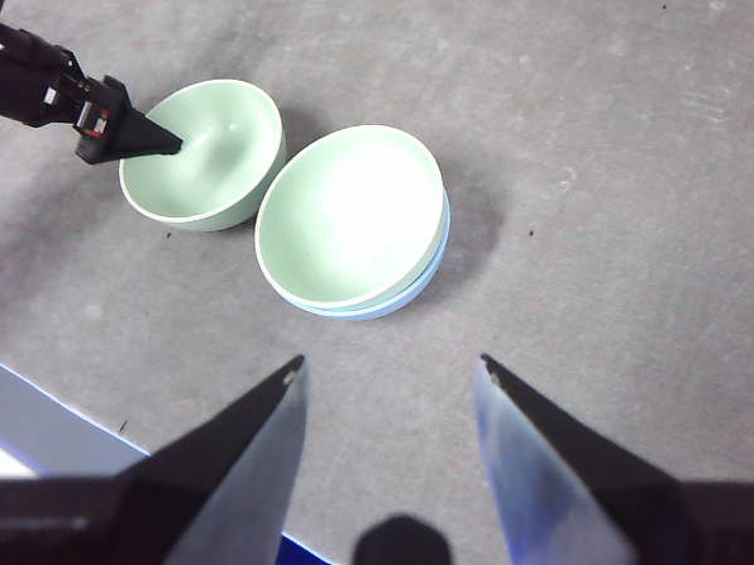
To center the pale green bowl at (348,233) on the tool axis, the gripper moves 3.3 cm left and 6.5 cm down.
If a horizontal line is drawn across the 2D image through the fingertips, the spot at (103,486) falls below it.
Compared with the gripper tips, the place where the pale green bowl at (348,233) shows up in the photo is higher.
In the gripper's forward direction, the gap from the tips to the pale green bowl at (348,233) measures 29.6 cm.
